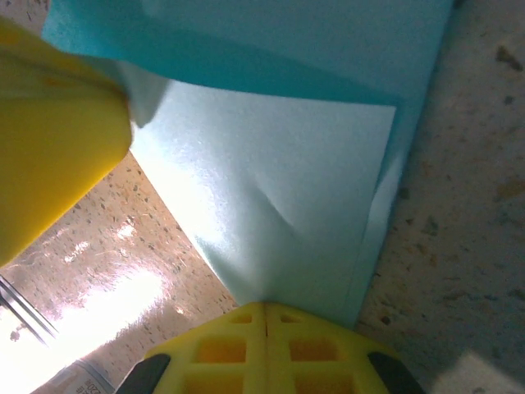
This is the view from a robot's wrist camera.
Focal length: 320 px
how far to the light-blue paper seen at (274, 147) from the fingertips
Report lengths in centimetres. Roughly 5.2 centimetres
